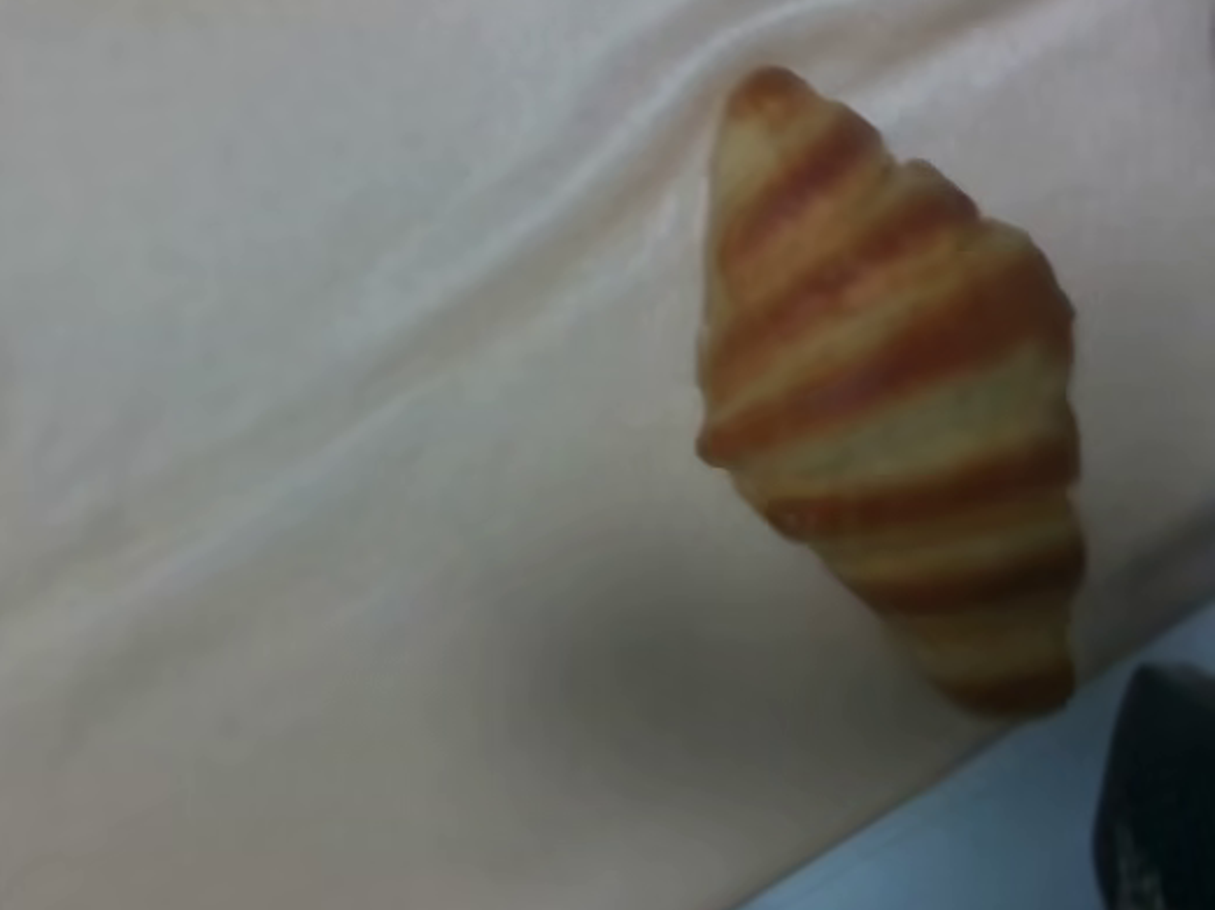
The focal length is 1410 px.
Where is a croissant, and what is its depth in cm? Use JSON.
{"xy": [885, 333], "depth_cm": 29.1}
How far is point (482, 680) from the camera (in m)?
0.332
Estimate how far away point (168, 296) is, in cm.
31.8
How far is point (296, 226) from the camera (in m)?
0.322
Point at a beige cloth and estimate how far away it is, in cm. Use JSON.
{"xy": [215, 240], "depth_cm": 32.0}
